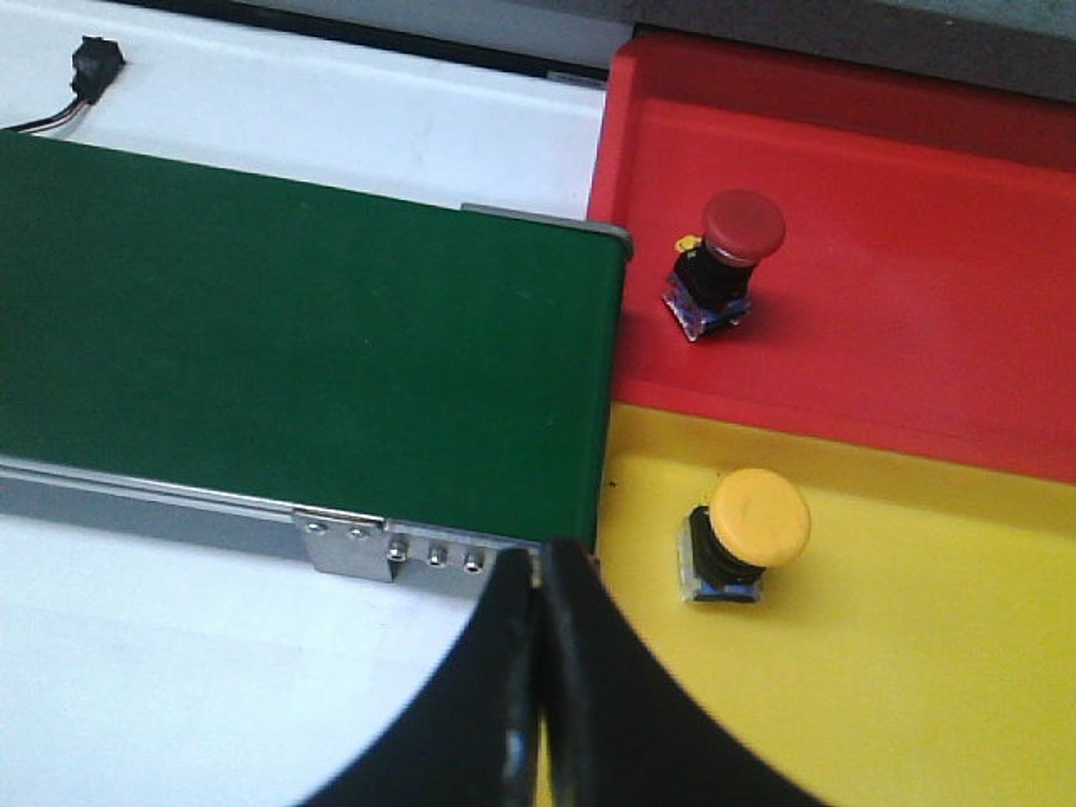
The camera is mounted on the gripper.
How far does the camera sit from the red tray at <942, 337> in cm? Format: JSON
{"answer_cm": 44.4}

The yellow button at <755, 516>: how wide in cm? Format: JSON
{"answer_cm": 3.6}

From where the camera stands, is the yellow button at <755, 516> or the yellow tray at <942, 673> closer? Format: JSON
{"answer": "yellow button"}

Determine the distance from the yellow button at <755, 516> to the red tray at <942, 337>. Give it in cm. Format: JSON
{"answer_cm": 20.5}

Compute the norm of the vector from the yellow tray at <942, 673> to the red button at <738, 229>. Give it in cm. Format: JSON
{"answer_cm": 21.0}

